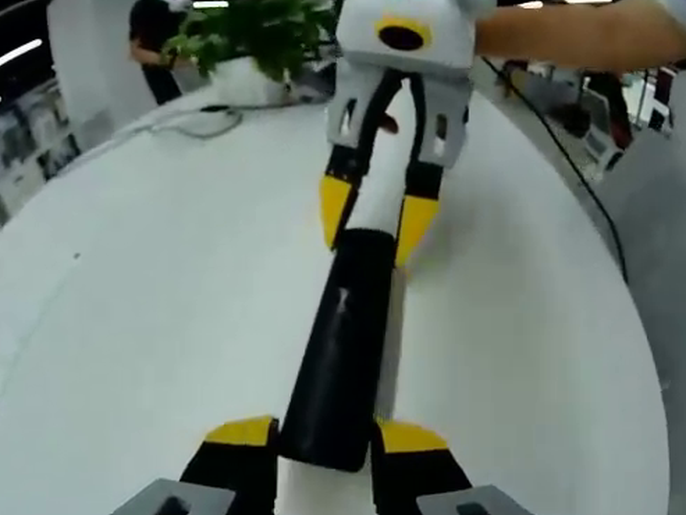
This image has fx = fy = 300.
(1) What's the depth of the remote control at (344,347) in this frame in centimeters?
Solution: 13.1
(2) Does the spot at (199,145) appear closer to the camera than the round white tabletop at (117,287) in this picture? (yes/no)
Solution: No.
(3) Can you tell me which is farther away, the spot at (448,255) or the spot at (121,134)?
Solution: spot at (121,134)
(4) how far apart the round white tabletop at (117,287) and the spot at (121,134)
Report lengths in centimeters.
Solution: 78.1
(5) Compute the depth of the spot at (216,344) in camera coordinates. Report lengths in centimeters.
Solution: 17.8
(6) If you stretched a string from the spot at (219,242) straight to the remote control at (344,347), how long would it be in centimeters?
Solution: 17.7
